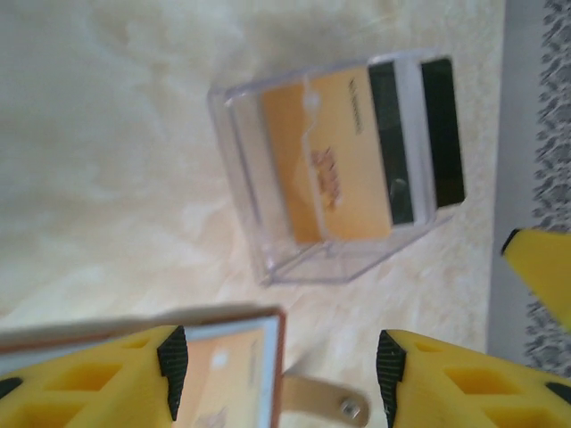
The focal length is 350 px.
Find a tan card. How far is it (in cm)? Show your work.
Location: (343, 160)
Edge pixels: (313, 79), (340, 238)
Apparent size = √((340 - 313)² + (238 - 79)²) = 161 px
Real size ≈ 8.3 cm
Depth = focal length · real size / apparent size = 350 · 8.3 / 161 = 18.0 cm
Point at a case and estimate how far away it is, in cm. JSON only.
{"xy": [425, 189], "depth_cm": 18.7}
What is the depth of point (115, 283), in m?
0.14
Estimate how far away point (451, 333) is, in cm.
40.9
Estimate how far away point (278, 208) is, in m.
0.20
